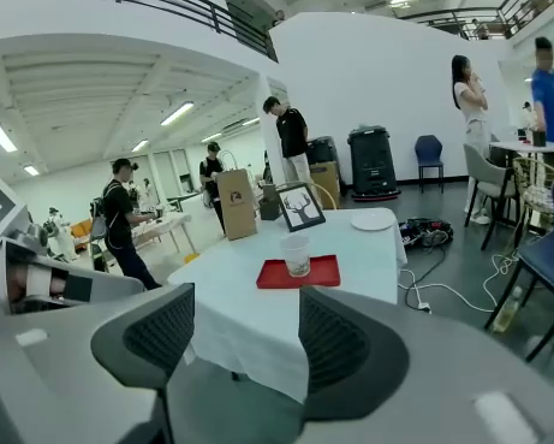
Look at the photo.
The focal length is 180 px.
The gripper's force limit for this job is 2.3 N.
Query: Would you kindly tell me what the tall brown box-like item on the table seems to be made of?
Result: Cardboard or brown paper
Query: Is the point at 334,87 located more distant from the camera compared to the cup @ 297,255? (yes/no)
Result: Yes
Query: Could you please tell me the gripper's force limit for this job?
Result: 2.3 N
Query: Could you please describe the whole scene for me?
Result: A gripper with two dark, ridged fingers faces a table with a pale cloth, holding a cup on a red tray, a plate, a framed picture of an antlered animal and a brown box-like item. Around it is a large, bright indoor space with white walls, where several people are standing. Chairs, cables and a black wheeled bin or case can be seen on the right.
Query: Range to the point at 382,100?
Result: Somewhere near 2.39 m.
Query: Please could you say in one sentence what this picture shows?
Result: It shows a gripper's view of a cloth-covered table with a few items on it, in a large white room with people standing around.
